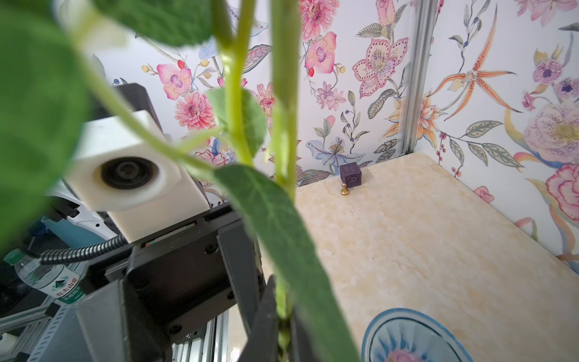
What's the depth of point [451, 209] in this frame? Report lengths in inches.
About 21.2 inches from the camera.

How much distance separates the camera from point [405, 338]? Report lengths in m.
It's about 0.225 metres away.

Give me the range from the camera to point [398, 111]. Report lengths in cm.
Approximately 71.6 centimetres.

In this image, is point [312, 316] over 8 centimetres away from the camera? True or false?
false

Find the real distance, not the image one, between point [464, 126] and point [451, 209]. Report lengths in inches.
They're about 8.2 inches apart.

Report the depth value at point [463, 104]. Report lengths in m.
The depth is 0.521 metres.

